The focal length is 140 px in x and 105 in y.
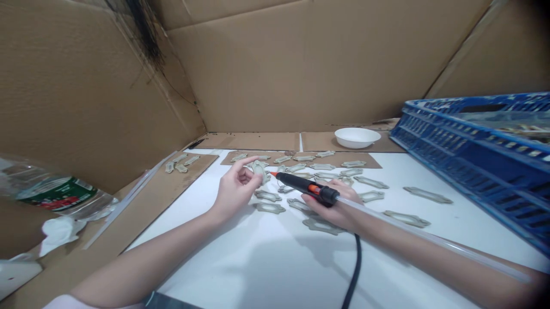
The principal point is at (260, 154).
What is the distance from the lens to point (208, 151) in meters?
0.499

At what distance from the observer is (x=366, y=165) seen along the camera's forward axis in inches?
13.75

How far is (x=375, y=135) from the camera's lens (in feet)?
1.296

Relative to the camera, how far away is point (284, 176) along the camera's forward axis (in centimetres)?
22.7

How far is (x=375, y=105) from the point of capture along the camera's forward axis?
0.479 m

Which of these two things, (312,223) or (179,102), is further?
(179,102)

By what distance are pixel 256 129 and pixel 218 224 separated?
0.517 metres

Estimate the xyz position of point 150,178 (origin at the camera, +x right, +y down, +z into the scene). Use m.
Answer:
(-0.309, 0.090, 0.380)

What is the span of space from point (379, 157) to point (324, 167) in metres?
0.169

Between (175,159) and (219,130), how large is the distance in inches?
11.51

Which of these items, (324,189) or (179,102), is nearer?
(324,189)

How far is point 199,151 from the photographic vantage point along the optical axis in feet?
1.677

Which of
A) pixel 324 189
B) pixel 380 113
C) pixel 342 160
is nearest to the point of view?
pixel 324 189

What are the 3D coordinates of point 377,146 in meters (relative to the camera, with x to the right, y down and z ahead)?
(0.363, -0.030, 0.423)

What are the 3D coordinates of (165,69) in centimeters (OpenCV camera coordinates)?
(-28.9, -34.2, 41.1)

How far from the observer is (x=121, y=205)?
0.308 metres

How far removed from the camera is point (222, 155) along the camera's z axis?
0.469m

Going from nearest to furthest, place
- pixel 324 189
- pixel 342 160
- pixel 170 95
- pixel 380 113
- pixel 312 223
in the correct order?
1. pixel 324 189
2. pixel 312 223
3. pixel 342 160
4. pixel 170 95
5. pixel 380 113

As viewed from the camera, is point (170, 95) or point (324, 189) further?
point (170, 95)

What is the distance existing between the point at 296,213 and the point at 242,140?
39.3 centimetres

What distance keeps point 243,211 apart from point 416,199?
32.7 cm

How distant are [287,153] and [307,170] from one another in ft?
0.346

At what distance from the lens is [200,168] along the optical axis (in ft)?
1.344
